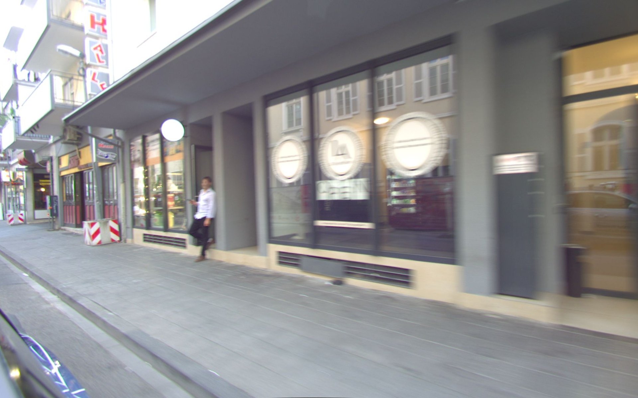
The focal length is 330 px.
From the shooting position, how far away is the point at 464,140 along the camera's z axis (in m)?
3.81

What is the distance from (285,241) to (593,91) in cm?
498

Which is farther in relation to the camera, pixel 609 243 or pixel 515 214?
pixel 609 243

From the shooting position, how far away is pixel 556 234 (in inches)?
145

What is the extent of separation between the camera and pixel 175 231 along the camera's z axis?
8.57 meters

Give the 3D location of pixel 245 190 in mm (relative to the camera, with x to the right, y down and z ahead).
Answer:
(-1522, -152, 7361)

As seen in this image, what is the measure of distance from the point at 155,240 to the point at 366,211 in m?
6.34

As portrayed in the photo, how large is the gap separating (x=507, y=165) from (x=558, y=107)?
865 millimetres

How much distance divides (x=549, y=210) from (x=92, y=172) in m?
15.1

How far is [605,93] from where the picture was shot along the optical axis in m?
3.96

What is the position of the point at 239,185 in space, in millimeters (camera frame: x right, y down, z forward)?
(-1639, -254, 7239)

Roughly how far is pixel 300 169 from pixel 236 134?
7.92ft

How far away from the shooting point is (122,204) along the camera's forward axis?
10.6m

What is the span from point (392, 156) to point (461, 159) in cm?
87

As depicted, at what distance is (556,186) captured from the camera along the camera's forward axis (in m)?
3.68

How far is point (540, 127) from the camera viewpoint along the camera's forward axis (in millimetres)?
3774

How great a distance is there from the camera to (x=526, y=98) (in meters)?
3.83

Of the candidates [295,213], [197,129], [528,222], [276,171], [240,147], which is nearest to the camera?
[528,222]

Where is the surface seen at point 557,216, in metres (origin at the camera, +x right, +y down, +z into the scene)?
(2.71, 0.20, 3.70)

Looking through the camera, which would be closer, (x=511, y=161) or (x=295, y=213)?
(x=511, y=161)

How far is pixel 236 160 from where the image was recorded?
23.6 ft

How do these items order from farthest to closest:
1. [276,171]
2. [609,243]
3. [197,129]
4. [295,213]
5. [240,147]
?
[197,129] → [240,147] → [295,213] → [276,171] → [609,243]

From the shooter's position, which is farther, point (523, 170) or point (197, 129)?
point (197, 129)
